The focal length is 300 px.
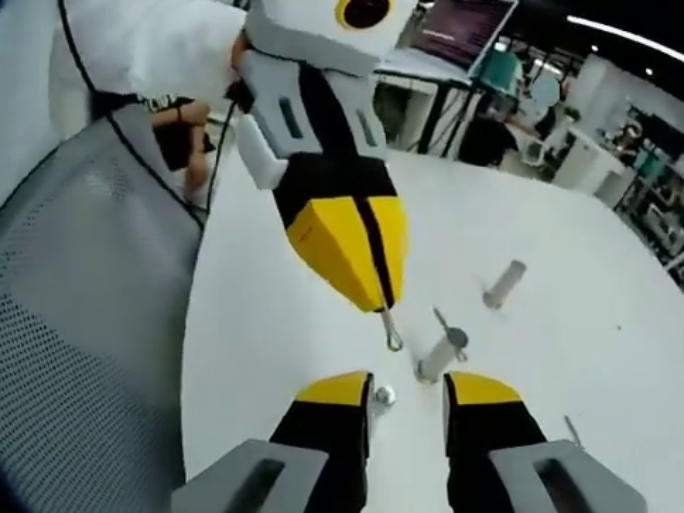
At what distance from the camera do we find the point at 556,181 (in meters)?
2.71

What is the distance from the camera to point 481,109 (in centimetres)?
207.1

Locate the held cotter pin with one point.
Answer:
[389, 332]

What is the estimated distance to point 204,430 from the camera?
0.18m

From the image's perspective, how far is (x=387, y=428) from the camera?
20.7 cm

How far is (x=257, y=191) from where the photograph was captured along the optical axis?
15.54 inches

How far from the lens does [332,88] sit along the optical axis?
140 millimetres

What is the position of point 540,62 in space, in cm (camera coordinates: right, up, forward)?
(342.9, 353.1, 366.3)

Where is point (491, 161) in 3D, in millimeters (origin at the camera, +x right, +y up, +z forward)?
(1190, 771, 2121)

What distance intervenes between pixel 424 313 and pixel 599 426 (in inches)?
10.08

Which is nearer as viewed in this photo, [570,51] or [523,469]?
[523,469]

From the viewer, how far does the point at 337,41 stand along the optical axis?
11.8 cm

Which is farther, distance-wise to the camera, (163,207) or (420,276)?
(420,276)

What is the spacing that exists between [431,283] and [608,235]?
0.65 metres

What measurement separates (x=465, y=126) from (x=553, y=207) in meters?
1.70

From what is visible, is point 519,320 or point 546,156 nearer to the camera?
point 519,320

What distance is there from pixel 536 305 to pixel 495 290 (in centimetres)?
8.5

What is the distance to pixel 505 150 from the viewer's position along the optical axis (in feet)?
6.66
